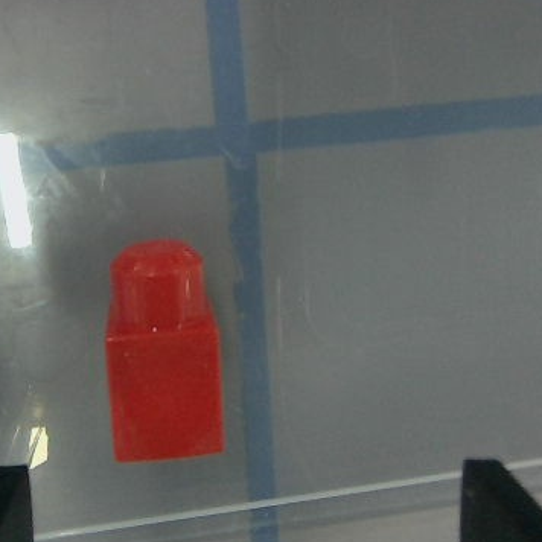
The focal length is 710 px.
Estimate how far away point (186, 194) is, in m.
0.218
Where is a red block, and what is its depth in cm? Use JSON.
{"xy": [163, 335], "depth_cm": 18.9}
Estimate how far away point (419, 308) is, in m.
0.233
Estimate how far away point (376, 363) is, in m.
0.236
